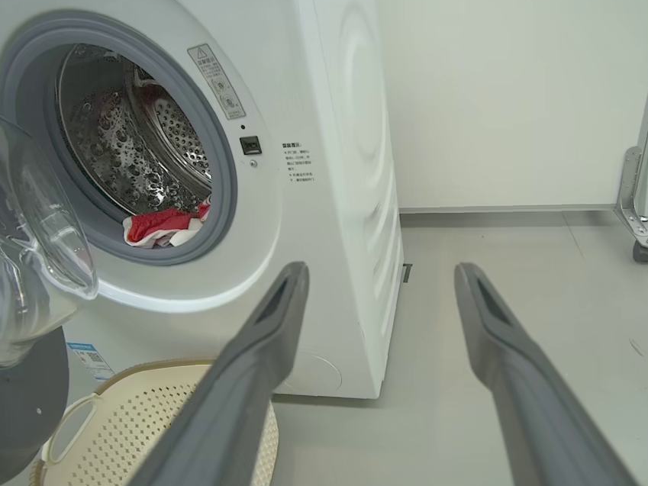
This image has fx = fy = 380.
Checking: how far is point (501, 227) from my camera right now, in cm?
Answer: 111.2
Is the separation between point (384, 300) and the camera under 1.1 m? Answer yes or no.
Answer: yes
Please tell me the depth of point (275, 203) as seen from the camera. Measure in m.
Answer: 0.491
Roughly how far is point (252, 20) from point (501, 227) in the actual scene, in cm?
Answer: 96.5
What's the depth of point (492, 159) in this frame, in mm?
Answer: 978
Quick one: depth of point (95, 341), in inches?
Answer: 28.6
